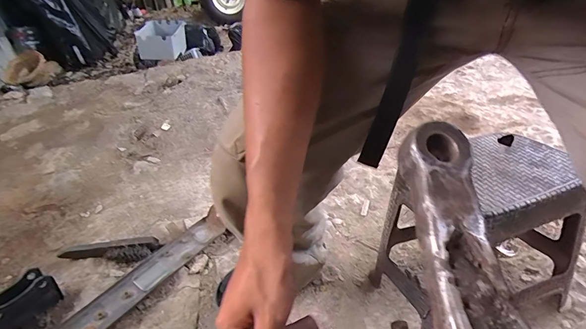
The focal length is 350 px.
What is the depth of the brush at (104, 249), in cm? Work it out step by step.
Edges: (60, 258), (162, 245)
True size across the view: about 25.0 cm
Size in the image = sqrt((162 - 60)^2 + (258 - 245)^2) = 103 px
Depth = focal length * true size / size in the image = 350 * 25.0 / 103 = 85.0 cm
